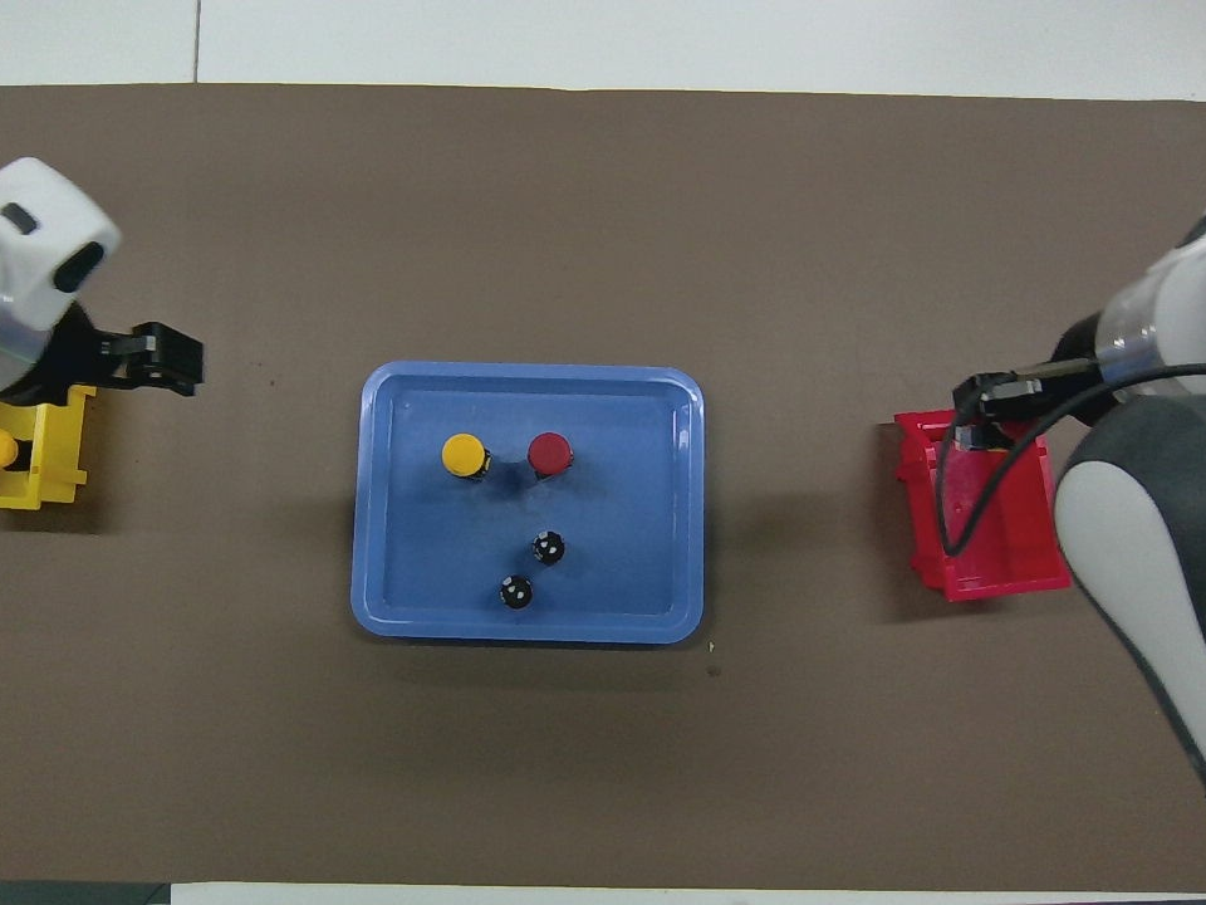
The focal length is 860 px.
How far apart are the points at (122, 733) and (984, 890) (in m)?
0.828
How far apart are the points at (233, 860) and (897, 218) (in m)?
0.911
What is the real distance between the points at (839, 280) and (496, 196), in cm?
36.3
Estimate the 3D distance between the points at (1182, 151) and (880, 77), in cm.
31.8
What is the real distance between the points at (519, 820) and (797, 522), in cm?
39.2
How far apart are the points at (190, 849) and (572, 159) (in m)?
0.774
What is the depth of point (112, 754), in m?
0.817
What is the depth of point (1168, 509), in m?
0.324
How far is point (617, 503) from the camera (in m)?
0.850
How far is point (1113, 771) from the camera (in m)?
0.818
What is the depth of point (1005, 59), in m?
0.909
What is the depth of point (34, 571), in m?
0.844
